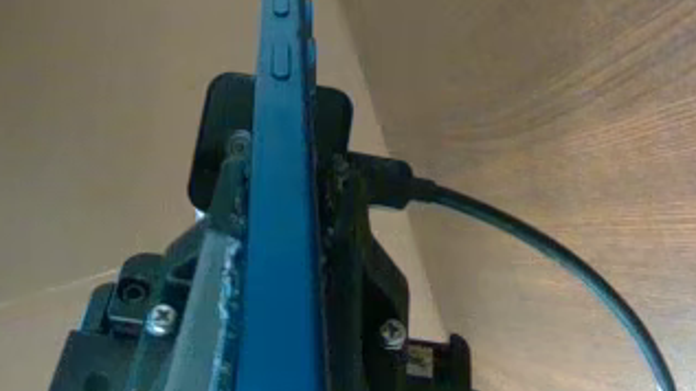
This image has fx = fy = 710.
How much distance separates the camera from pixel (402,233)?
~899 millimeters
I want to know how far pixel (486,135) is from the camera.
~539 millimeters
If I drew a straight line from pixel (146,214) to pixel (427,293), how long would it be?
~361 millimeters
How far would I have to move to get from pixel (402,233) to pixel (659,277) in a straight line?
~531 millimeters
